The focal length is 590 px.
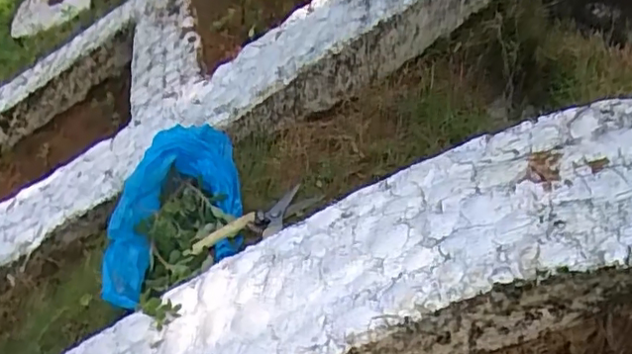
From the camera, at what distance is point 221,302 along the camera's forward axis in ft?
1.814

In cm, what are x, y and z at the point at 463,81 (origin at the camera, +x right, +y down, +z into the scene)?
(20.6, -13.4, 83.1)

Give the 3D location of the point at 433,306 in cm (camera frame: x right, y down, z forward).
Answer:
(8.8, 9.7, 44.4)

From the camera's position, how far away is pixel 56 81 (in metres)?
1.367

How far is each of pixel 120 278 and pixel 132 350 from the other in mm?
118

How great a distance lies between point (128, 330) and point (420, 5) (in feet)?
1.759

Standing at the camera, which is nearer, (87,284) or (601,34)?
(601,34)

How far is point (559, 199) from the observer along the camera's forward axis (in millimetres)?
451

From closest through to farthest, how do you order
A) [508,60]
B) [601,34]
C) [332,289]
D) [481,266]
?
[481,266] → [332,289] → [601,34] → [508,60]

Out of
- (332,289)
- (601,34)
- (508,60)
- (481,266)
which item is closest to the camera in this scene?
(481,266)

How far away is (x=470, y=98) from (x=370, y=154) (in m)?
0.165

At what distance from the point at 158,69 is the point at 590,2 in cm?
68.4

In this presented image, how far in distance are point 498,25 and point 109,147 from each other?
0.607m

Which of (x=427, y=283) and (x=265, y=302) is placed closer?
(x=427, y=283)

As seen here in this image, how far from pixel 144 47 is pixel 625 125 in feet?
2.922

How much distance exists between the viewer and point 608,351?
1.600 feet

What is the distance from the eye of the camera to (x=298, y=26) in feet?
2.880

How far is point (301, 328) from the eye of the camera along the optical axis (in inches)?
18.92

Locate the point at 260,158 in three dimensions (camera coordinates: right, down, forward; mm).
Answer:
(-77, -25, 820)

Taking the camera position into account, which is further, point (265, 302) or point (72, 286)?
point (72, 286)

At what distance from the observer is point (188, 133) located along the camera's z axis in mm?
731

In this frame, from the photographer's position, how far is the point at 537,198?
46.0 cm

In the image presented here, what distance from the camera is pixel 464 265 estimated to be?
45.0cm
